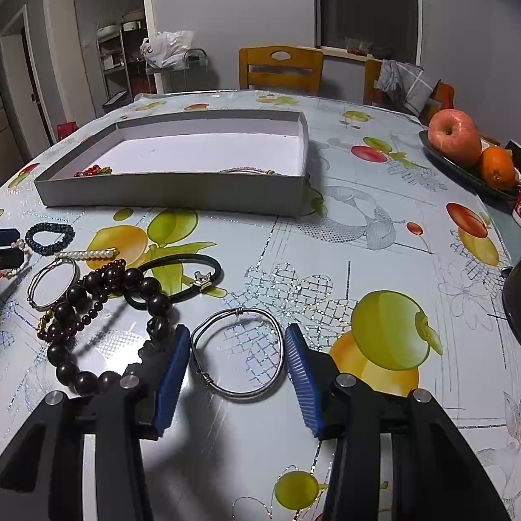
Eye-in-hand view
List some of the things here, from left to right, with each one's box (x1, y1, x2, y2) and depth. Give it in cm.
1. dark blue braided bracelet: [25, 222, 75, 256], 20.7 cm
2. gray cardboard box: [34, 110, 309, 216], 26.8 cm
3. black bead bracelet: [38, 255, 221, 396], 14.8 cm
4. pearl hair clip: [55, 248, 119, 260], 18.0 cm
5. black hair tie: [124, 254, 222, 310], 15.9 cm
6. silver bangle bracelet: [191, 308, 285, 401], 13.9 cm
7. wooden chair: [239, 46, 324, 95], 85.7 cm

